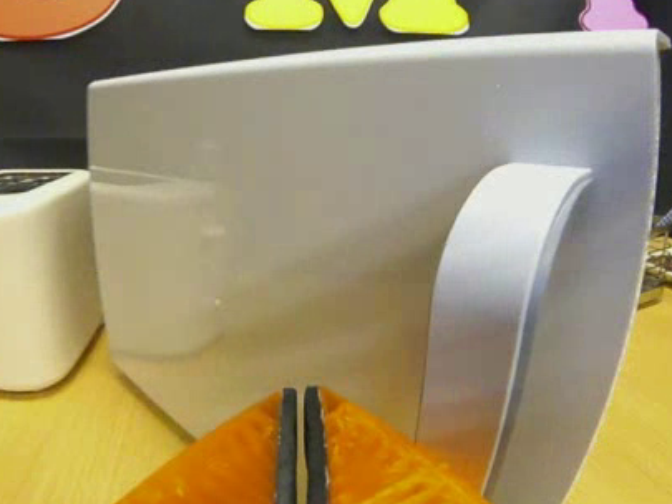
What distance is point <418, 478> from the camera at, in inches? A rough figure will do. Just the number.
4
What distance is the handle at pixel <496, 334> from the camera at, in inches? A rough figure will do. Just the number.
5
What distance is point <143, 218> from the camera at, in inches? A rough figure will do. Just the number.
10
